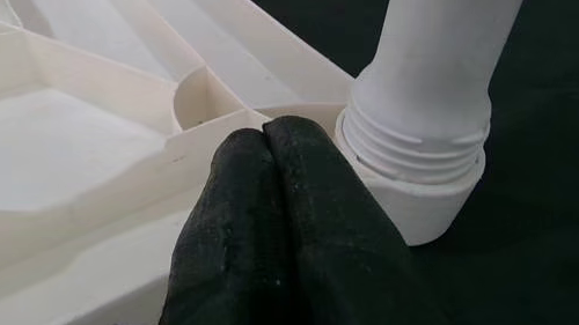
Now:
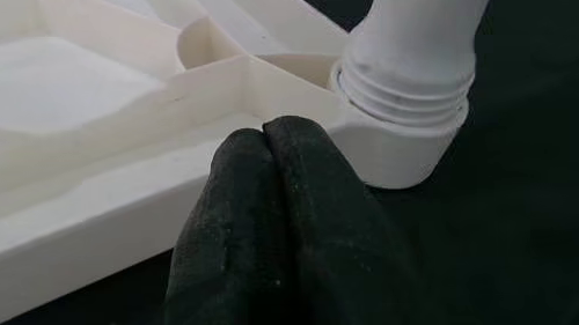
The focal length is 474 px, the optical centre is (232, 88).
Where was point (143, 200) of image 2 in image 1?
[146, 275]
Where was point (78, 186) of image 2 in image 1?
[79, 258]
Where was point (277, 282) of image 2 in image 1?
on the gripper
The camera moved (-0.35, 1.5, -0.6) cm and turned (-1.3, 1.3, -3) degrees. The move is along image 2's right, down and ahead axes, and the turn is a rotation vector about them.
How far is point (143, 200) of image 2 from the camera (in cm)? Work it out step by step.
Match in image 1: (146, 275)
Lens distortion: small
Corrected for the turn = (146, 275) rotated by (1.3, -1.3, 3) degrees = (126, 259)
Parallax in y = 259 − 200 = 59 px
Pixels from centre = 259 − 88 = 171 px
Depth = (focal length × move down − pixels from centre × move ahead) ÷ parallax = (474 × 1.5 − 171 × (-0.6)) ÷ 59 = (711 − (-102.6)) ÷ 59 = 813.6 ÷ 59 = 13.8 cm
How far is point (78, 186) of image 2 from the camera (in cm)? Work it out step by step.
Match in image 1: (79, 258)
Lens distortion: small
Corrected for the turn = (79, 258) rotated by (1.3, -1.3, 3) degrees = (60, 239)
Parallax in y = 239 − 186 = 53 px
Pixels from centre = 239 − 88 = 151 px
Depth = (focal length × move down − pixels from centre × move ahead) ÷ parallax = (474 × 1.5 − 151 × (-0.6)) ÷ 53 = (711 − (-90.6)) ÷ 53 = 801.6 ÷ 53 = 15.1 cm
